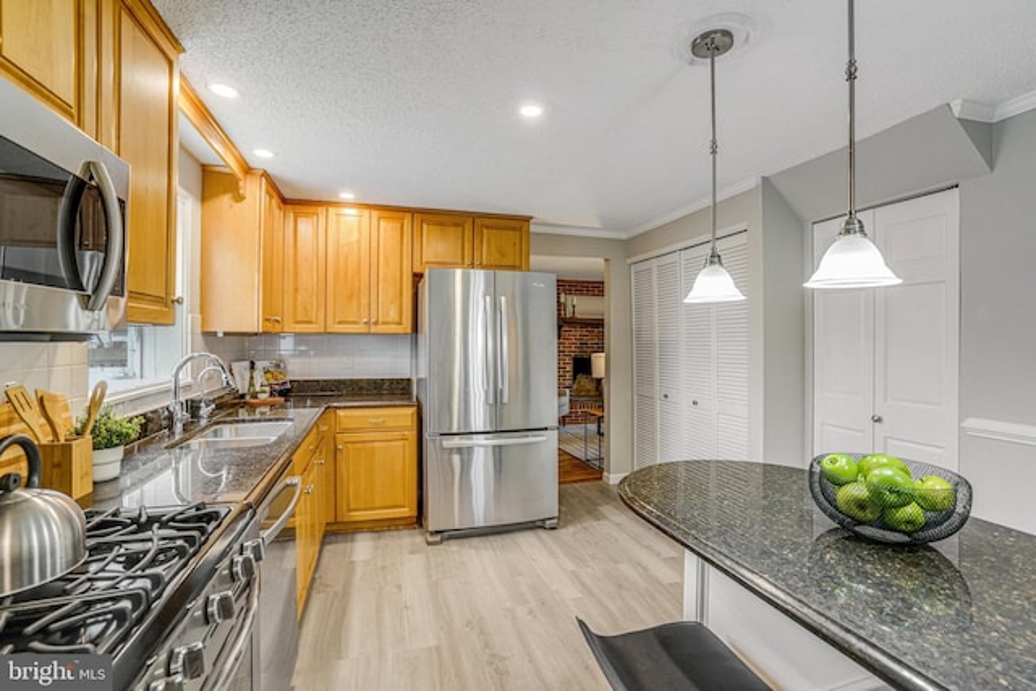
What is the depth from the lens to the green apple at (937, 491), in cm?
95.3
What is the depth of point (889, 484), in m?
0.982
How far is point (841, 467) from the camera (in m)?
1.068
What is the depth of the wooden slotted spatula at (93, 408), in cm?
142.8
